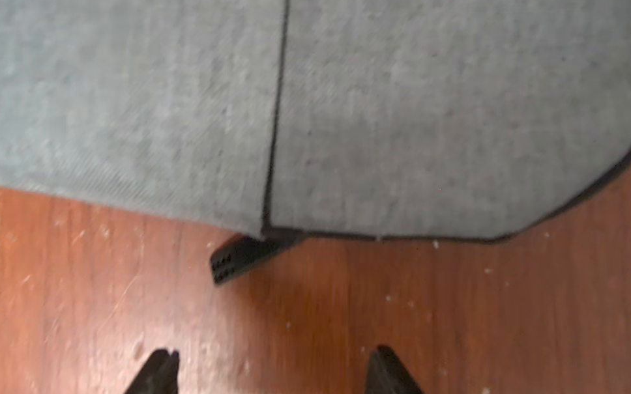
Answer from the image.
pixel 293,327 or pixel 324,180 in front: pixel 324,180
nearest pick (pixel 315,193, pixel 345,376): pixel 315,193
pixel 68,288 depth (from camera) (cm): 12.6
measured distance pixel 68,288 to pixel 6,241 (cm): 2.3
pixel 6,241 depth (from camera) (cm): 12.6
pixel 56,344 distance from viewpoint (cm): 12.9
